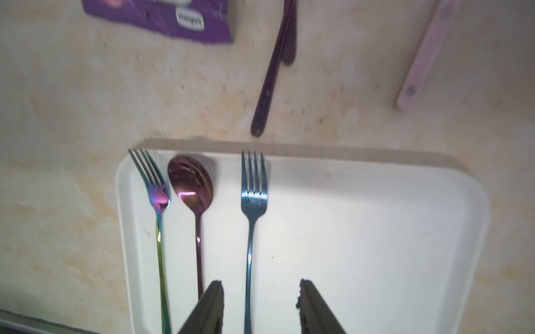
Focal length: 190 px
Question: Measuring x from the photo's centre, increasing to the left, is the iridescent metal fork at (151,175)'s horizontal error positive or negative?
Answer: Positive

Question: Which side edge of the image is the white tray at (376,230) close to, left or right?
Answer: Right

